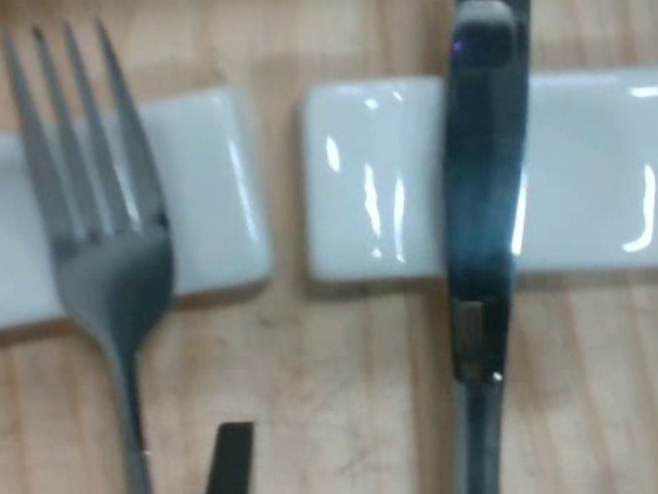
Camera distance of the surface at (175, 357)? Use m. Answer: About 0.242 metres.
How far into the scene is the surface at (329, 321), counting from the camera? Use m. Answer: About 0.241 metres.
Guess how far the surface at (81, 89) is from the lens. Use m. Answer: About 0.217 metres.
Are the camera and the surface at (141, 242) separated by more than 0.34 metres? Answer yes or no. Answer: No.
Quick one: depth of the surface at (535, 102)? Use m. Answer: About 0.220 metres.
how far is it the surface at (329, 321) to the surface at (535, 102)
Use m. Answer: About 0.071 metres.
